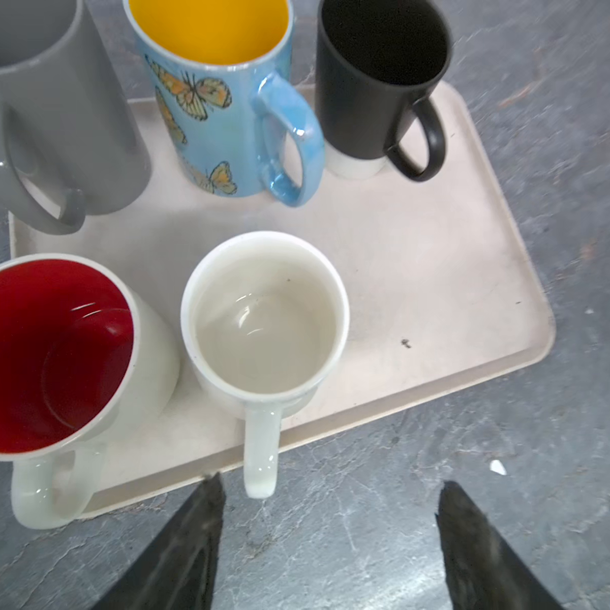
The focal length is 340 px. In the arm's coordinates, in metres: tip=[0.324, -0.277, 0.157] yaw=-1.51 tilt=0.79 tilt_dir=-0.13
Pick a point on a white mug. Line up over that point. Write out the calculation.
White mug: at (265, 326)
Going straight down, the gripper lands at: (287, 453)
Offset right in the image ≈ -0.017 m
Offset up in the image ≈ 0.079 m
Image right, in the arm's axes = (cos(yaw), sin(yaw)) = (cos(-1.51), sin(-1.51)) = (0.061, -0.998)
Image up, in the arm's axes = (-sin(yaw), cos(yaw)) = (0.998, 0.061)
Move = offset right × image right + offset up × image up = -0.017 × (0.061, -0.998) + 0.079 × (0.998, 0.061) = (0.078, 0.022) m
Goal = tip + move = (0.324, -0.277) + (0.078, 0.022) = (0.402, -0.255) m
Length of the move = √(0.078² + 0.022²) = 0.081 m
Lined up before the move (within 0.02 m)? 0.081 ≥ 0.02, so no
